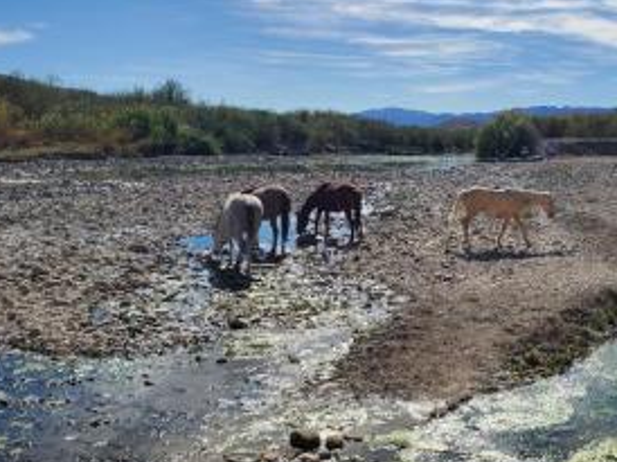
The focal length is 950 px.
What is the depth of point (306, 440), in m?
9.500
